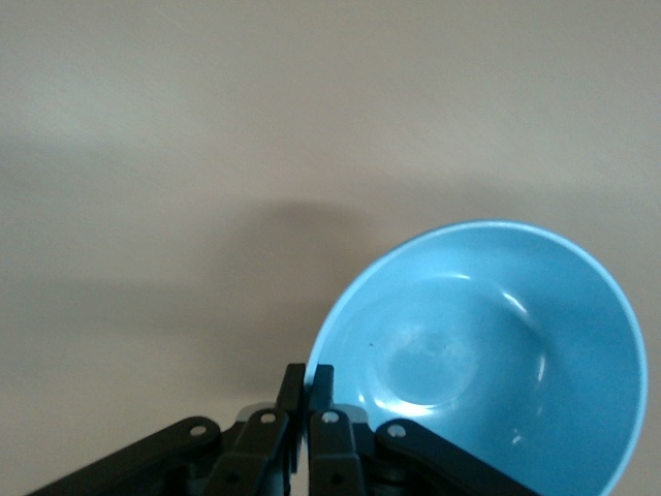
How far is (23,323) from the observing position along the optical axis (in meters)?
0.238

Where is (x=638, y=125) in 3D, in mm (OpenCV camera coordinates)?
(197, -82, 256)

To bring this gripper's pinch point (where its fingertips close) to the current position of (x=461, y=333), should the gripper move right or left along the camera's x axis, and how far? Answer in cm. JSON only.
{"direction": "right", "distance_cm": 7.2}

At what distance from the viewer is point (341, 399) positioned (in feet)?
0.613

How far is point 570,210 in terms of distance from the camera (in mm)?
264

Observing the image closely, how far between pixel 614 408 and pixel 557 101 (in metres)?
0.180

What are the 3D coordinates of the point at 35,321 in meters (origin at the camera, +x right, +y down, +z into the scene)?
(-0.179, 0.042, 0.238)

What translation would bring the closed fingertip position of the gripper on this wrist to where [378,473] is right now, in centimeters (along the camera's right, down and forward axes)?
(2.3, -0.2, -5.6)

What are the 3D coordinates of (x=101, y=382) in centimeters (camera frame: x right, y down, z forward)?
(-14.7, 8.3, 25.2)

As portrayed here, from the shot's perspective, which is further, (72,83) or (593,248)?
(593,248)

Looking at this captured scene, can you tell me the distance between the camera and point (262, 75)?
0.224m

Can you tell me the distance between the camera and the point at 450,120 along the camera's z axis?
242 mm

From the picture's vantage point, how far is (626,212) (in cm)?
26.9

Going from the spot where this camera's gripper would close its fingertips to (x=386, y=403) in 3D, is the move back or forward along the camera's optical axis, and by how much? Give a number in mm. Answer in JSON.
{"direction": "forward", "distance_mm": 33}

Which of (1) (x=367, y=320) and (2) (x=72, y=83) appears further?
(2) (x=72, y=83)

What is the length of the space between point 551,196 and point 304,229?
6.39 inches

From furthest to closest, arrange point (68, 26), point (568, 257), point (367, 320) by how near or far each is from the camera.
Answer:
point (68, 26)
point (367, 320)
point (568, 257)

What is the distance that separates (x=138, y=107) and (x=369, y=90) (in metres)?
0.130

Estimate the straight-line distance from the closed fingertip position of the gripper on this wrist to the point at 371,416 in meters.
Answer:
0.046

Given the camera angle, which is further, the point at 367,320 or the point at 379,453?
the point at 367,320

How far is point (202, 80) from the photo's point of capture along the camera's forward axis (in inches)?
8.69

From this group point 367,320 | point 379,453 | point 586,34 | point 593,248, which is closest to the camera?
point 379,453

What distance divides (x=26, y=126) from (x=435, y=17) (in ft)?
0.771

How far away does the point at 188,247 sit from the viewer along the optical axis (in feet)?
0.786

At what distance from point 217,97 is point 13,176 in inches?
4.73

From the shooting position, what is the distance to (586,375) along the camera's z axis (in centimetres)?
17.5

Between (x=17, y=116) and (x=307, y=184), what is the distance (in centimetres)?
16.0
